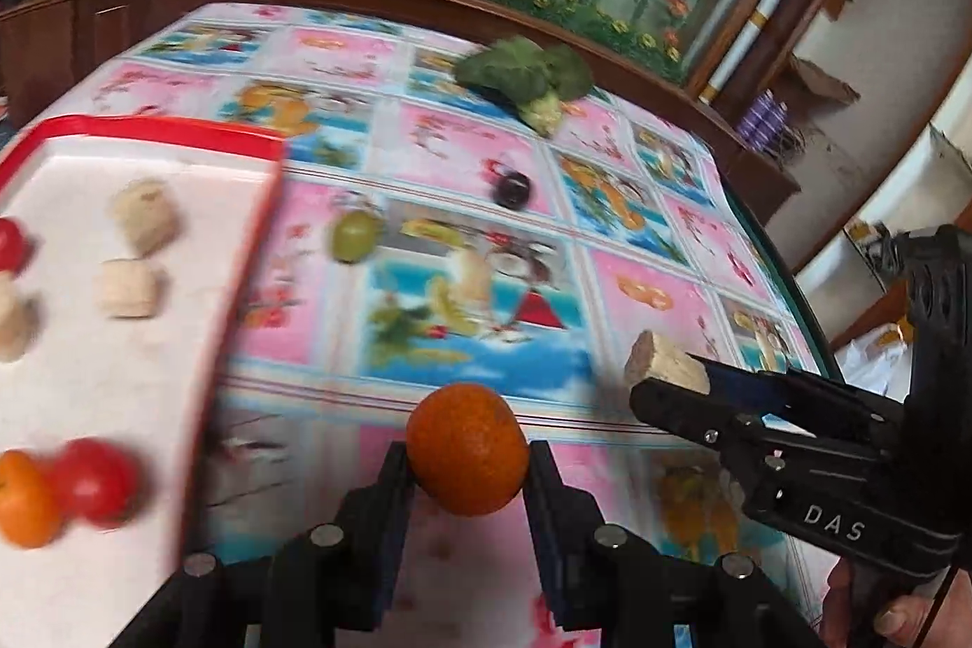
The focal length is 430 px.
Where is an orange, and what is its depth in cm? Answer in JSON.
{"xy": [466, 446], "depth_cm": 10.2}
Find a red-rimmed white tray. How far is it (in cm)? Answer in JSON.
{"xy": [140, 380], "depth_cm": 13.4}
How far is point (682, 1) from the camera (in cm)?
91.2
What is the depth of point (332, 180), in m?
0.240
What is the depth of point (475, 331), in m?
0.211
